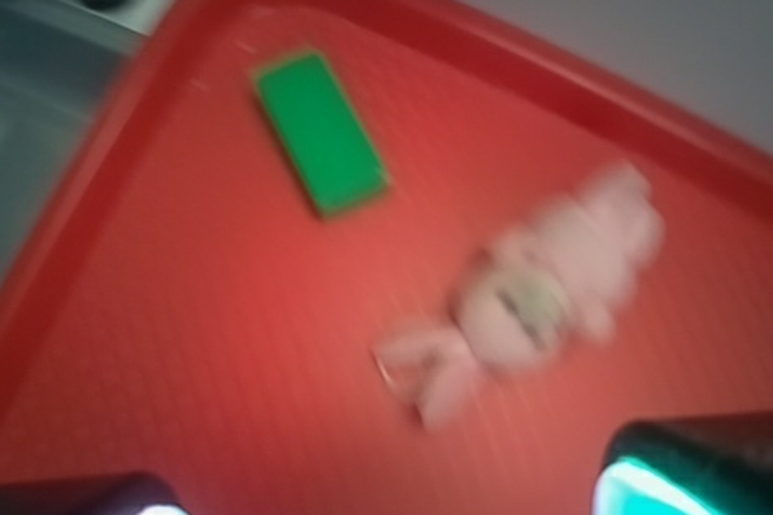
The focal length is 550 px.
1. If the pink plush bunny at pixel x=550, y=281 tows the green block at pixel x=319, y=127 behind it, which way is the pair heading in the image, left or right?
Right
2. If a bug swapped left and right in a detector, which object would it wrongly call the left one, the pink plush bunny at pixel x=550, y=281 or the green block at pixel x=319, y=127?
The pink plush bunny
